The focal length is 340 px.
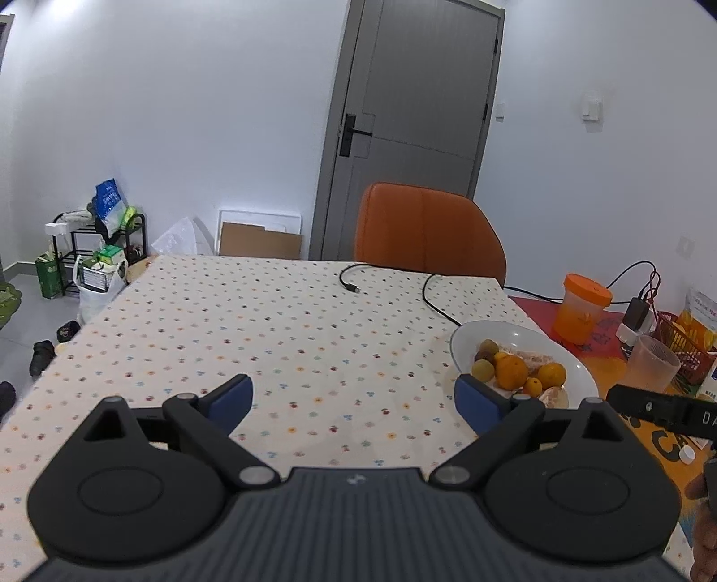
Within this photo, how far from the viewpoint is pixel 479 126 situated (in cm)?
162.8

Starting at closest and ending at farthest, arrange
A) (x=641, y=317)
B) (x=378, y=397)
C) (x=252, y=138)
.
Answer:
(x=378, y=397) → (x=641, y=317) → (x=252, y=138)

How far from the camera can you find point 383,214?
2.395ft

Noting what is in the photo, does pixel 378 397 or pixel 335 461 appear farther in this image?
pixel 378 397

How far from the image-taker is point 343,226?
5.941 ft

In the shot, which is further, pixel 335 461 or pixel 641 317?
pixel 641 317

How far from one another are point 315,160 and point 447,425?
161.3 centimetres

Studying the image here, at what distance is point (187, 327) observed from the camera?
0.378 meters

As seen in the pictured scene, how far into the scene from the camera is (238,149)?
1551 millimetres

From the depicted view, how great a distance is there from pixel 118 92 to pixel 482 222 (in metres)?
1.982

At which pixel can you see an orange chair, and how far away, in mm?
(428, 230), 837 mm

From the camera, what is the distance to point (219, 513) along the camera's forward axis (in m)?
0.047

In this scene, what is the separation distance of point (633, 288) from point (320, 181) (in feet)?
4.940

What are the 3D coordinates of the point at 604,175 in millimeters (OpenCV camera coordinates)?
(851, -424, 852)

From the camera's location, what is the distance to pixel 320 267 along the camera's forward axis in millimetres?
610

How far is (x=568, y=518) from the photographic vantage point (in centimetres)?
4.1

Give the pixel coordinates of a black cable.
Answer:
(351, 287)

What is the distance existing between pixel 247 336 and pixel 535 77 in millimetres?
1656

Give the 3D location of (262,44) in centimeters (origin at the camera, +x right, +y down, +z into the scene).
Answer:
(-48.5, -131.8, 129.9)
